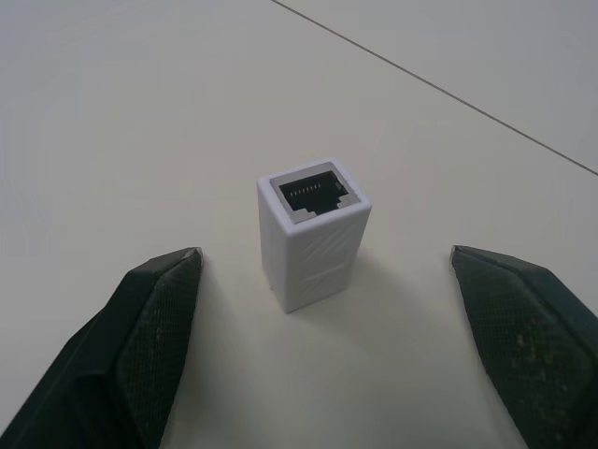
The white coupler seen at <313, 246> lies at roughly 7.9 centimetres from the camera.
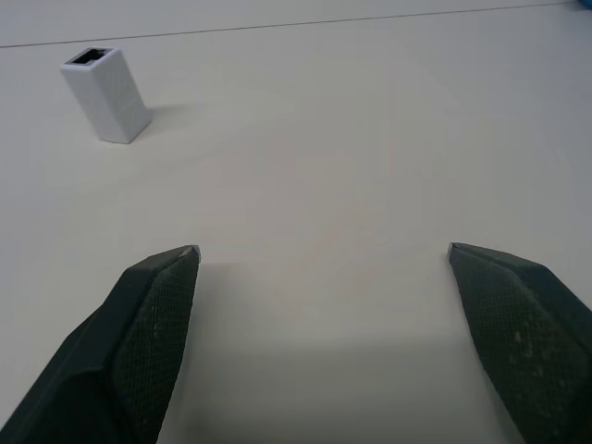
The coupler seen at <104, 95> lies at roughly 13.7 centimetres from the camera.
